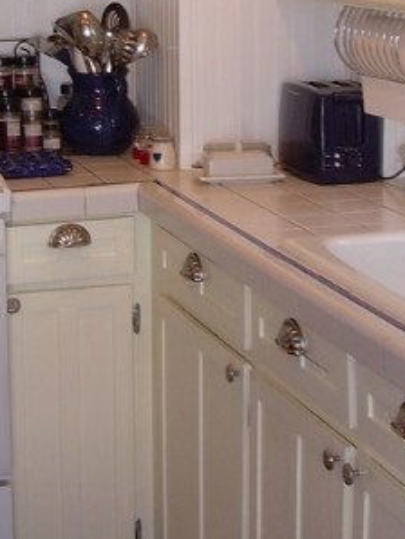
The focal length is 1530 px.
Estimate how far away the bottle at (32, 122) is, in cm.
352.2
